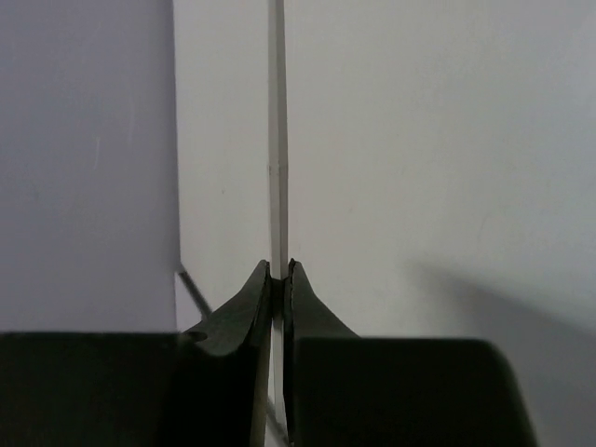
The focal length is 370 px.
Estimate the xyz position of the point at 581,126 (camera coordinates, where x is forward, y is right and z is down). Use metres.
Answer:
(0.137, 0.108, -0.039)

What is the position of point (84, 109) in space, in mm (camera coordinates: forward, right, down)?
(624, -370, -207)

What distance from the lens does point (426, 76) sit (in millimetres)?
194

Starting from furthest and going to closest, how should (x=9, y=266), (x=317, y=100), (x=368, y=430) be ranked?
(x=9, y=266), (x=317, y=100), (x=368, y=430)

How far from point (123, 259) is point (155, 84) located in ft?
1.14

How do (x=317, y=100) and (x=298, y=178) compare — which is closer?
(x=317, y=100)

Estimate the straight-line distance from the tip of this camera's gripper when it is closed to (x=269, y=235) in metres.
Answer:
0.22

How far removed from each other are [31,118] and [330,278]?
1.948ft

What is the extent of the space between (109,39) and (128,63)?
4.4 centimetres

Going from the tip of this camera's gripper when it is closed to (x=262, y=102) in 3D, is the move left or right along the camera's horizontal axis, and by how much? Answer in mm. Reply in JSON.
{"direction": "left", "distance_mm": 30}

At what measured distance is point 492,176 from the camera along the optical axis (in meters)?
0.17

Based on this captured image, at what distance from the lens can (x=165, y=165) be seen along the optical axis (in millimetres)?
720

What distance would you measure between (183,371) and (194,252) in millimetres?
636

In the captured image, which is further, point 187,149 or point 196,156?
point 187,149

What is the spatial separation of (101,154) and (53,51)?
17.2 centimetres

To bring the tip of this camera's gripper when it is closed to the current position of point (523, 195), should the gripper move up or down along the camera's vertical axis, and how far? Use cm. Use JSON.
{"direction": "up", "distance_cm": 3.1}

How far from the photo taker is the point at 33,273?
0.66 m

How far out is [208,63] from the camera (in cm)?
48.8

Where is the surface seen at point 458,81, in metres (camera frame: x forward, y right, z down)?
(0.178, 0.079, -0.073)

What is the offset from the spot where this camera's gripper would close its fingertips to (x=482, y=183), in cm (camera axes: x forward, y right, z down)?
(2.4, 9.5, -3.8)

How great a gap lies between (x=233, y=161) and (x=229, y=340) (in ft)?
1.29

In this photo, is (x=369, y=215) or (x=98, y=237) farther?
(x=98, y=237)

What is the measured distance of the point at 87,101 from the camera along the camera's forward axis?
62.2 cm

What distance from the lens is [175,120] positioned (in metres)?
0.70

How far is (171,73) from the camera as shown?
2.207 feet

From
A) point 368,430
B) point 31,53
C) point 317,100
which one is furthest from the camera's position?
point 31,53

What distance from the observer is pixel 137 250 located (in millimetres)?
745
